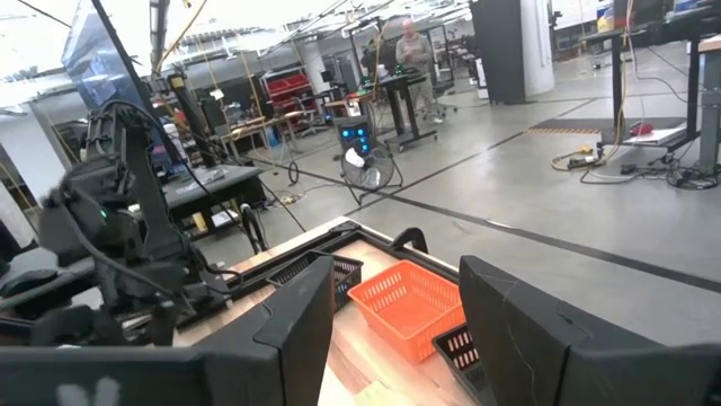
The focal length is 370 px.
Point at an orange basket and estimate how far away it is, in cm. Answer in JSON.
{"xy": [407, 299], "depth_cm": 57.0}
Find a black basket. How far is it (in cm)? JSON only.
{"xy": [346, 266], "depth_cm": 64.8}
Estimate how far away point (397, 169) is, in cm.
401.3
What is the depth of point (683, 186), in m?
2.293
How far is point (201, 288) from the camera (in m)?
0.699
